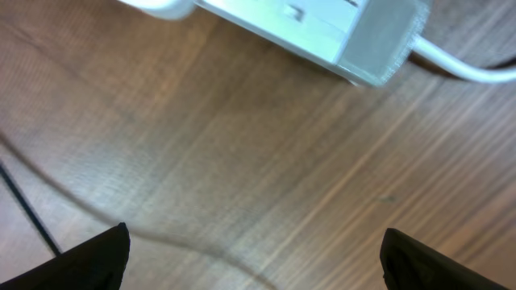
Input: distance from fingertips to the white adapter near (355, 35)? Roughly is fine. Don't use digits.
Output: Ten centimetres.
